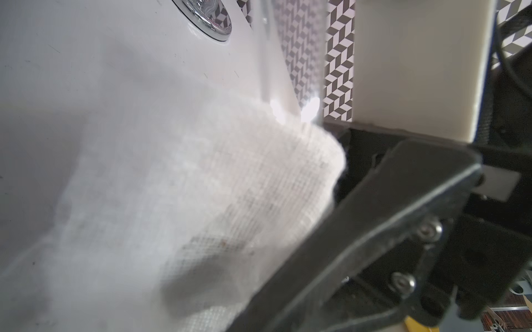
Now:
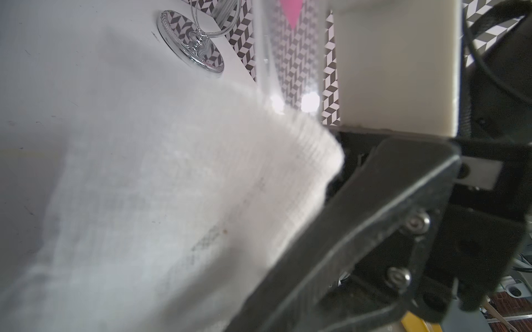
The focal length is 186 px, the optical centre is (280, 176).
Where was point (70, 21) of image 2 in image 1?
out of view
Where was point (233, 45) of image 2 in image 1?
[240, 4]
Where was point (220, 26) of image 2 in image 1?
out of view
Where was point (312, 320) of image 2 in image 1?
on the gripper
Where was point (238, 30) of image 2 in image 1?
out of view
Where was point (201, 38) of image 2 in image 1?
out of view
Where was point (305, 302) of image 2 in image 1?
on the gripper
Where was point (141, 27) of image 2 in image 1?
out of view
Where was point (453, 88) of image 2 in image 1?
moved
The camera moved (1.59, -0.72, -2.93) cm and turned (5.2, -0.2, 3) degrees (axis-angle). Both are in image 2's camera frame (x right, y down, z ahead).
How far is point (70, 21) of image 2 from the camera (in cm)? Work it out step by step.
Same point in image 1: out of view, so can't triangulate
Estimated depth ≈ 24.8 cm
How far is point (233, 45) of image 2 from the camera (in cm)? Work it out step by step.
Same point in image 1: (240, 4)
Lens distortion: small, but non-square pixels can throw off triangulation
Estimated depth ≈ 65.8 cm
